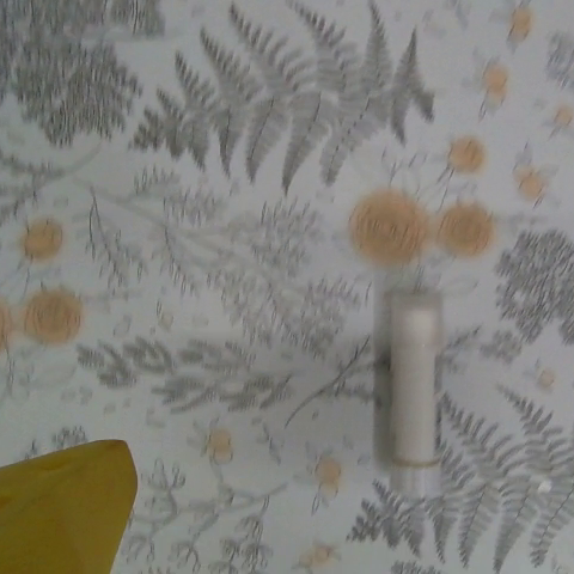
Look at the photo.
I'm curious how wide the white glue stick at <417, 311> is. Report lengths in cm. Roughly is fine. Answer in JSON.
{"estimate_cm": 2}
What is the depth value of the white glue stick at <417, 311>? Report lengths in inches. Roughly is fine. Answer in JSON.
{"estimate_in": 9}
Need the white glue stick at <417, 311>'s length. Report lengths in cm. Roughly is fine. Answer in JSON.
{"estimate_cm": 10}
